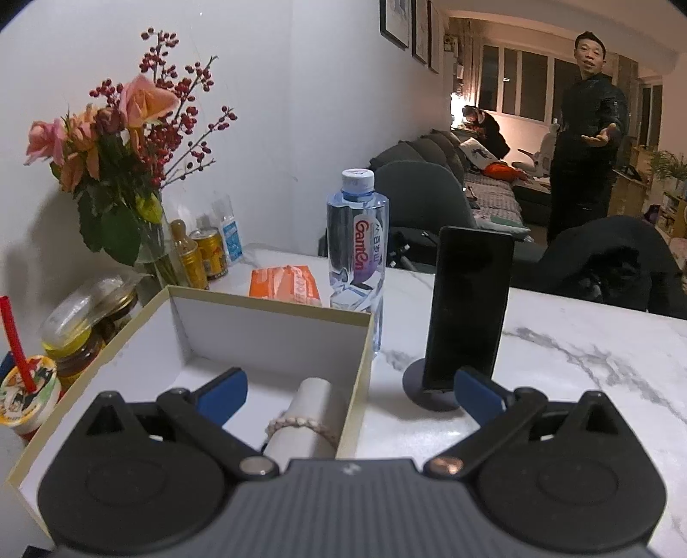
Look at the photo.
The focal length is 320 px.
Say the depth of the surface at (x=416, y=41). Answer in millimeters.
about 1625 mm
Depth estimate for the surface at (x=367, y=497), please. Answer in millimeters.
about 49 mm
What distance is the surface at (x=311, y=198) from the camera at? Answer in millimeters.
about 965 mm
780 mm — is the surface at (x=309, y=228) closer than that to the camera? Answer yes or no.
no
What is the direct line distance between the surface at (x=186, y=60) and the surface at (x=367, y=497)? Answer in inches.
about 25.7 in
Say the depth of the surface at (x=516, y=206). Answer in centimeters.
about 215.5 cm
